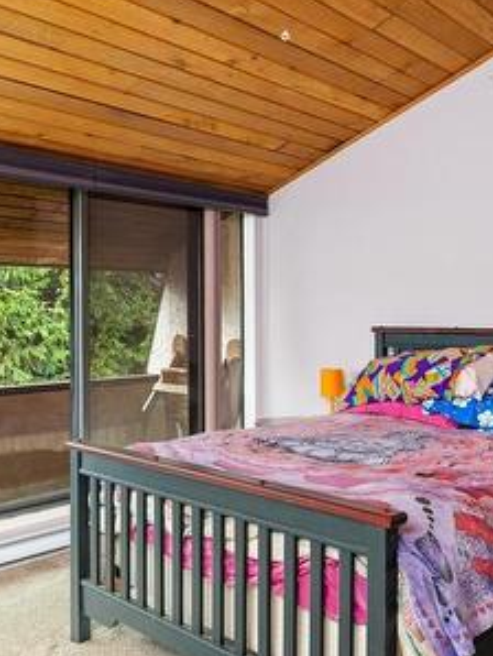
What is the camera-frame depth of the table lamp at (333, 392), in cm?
426.2
